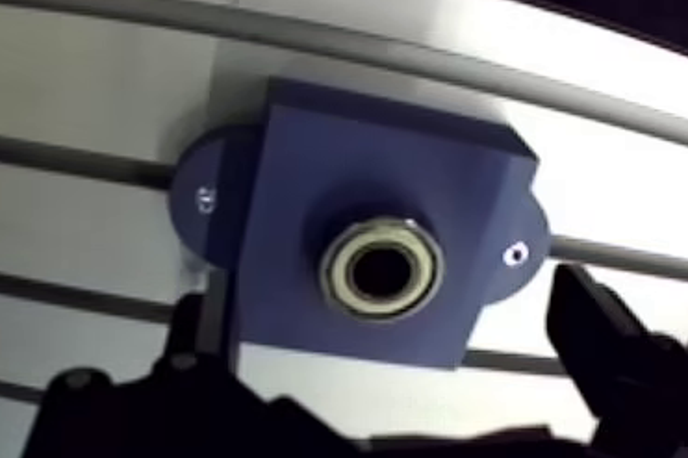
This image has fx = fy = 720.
Turn this picture upside down. Is the silver bearing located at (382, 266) then on the left or right of the small screw located at (204, 195)?

left

With x increasing toward the image's left edge, which of the small screw located at (204, 195) or the silver bearing has the larger x?

the small screw

